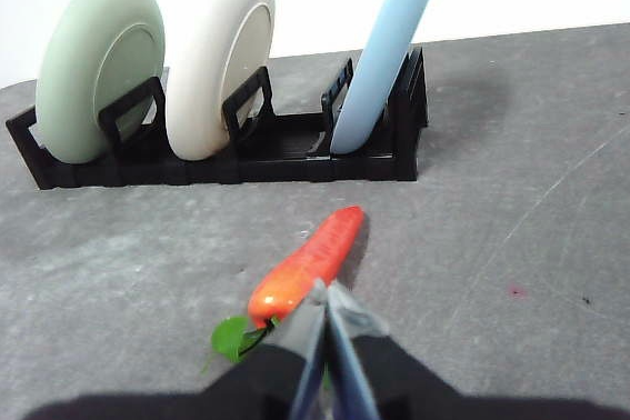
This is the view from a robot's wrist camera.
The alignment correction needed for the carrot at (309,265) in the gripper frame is 1.1 cm left and 7.4 cm down.
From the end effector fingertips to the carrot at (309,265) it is 17.0 cm.
